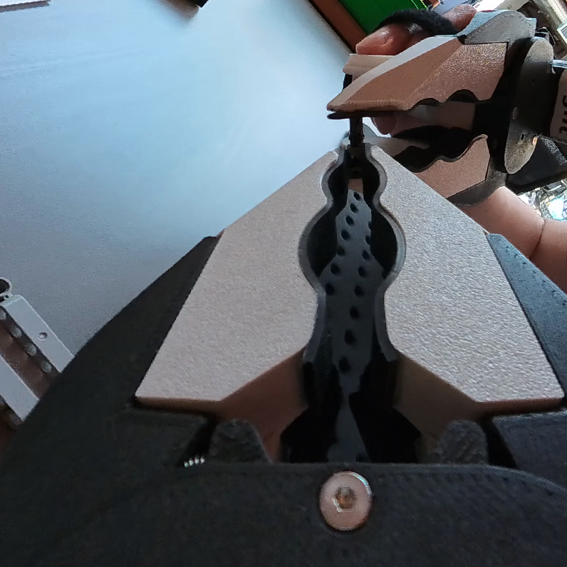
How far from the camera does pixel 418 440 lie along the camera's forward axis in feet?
0.898

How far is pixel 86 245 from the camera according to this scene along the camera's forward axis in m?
0.216

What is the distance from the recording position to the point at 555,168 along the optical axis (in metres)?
1.041

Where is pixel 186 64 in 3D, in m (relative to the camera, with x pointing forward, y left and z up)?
(0.334, 0.073, 0.171)

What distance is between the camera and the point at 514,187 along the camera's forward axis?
1.152 meters

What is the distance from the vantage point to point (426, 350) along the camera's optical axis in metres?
0.072

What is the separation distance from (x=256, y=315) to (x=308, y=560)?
38 millimetres

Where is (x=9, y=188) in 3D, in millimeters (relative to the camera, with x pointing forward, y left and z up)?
(204, 112, 43)

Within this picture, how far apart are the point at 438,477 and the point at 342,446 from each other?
0.189 m

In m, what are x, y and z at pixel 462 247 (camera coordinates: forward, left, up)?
(0.087, -0.038, 0.008)

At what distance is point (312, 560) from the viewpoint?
0.053 m

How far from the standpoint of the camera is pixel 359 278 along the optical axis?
0.320 meters

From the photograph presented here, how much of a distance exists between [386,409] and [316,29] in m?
0.563

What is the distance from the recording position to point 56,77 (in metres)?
0.245

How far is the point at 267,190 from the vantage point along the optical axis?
0.332m
